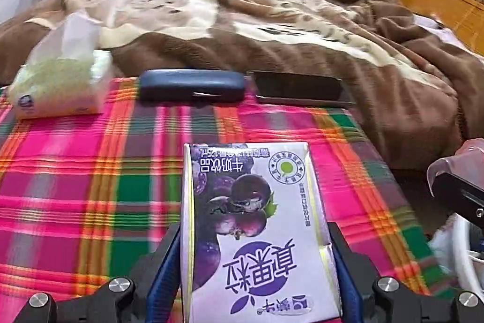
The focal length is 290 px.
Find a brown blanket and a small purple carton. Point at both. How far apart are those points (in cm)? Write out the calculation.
Brown blanket: pixel (423, 96), depth ≈ 69.8 cm
Small purple carton: pixel (257, 257), depth ≈ 9.1 cm
Gap in the image plane ≈ 51.0 cm
Depth gap = 69.8 - 9.1 = 60.7 cm
Distance = sqrt(gap in the image plane^2 + depth gap^2) = sqrt(51.0^2 + 60.7^2) = 79.3 cm
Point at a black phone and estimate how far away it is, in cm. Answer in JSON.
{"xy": [275, 87], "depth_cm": 41.0}
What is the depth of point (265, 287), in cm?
8.6
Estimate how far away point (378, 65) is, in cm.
69.2
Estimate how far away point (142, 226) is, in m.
0.226
